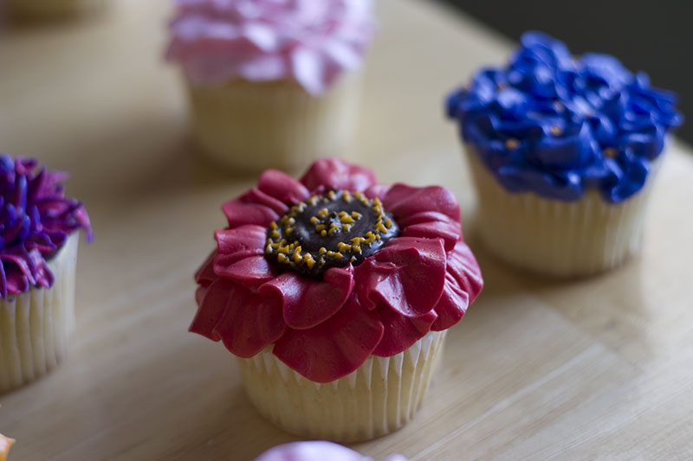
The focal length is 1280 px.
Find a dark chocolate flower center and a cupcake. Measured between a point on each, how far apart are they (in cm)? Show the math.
Dark chocolate flower center: pixel (329, 233), depth ≈ 33.1 cm
Cupcake: pixel (335, 296), depth ≈ 31.7 cm
Gap in the image plane ≈ 1.6 cm
Depth gap = 33.1 − 31.7 = 1.4 cm
Distance = √(gap in the image plane² + depth gap²) = √(1.6² + 1.4²) = 2.1 cm
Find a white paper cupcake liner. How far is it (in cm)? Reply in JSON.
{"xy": [344, 395], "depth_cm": 33.0}
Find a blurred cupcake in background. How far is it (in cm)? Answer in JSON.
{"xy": [561, 155], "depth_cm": 36.8}
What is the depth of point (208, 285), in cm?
33.5
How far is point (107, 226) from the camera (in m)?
0.419
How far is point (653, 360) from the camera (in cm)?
36.5
